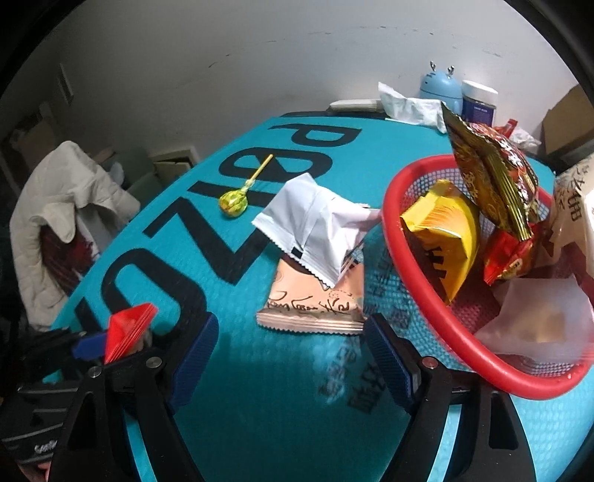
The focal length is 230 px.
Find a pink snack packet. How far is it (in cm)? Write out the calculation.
Position in the image: (316, 304)
Endpoints: (269, 294), (362, 300)
Apparent span = sqrt((362 - 269)^2 + (300 - 294)^2) = 93 px
Actual span: about 5.7 cm
Distance = focal length * actual span / apparent span = 230 * 5.7 / 93 = 14.1 cm
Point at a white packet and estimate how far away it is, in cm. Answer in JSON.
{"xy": [316, 223], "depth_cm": 13.2}
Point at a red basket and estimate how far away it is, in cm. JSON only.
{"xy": [446, 334], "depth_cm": 6.9}
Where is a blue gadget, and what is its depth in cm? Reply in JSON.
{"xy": [440, 87], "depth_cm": 24.5}
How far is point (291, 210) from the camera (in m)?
0.143
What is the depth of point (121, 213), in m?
0.573
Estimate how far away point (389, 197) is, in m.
0.114
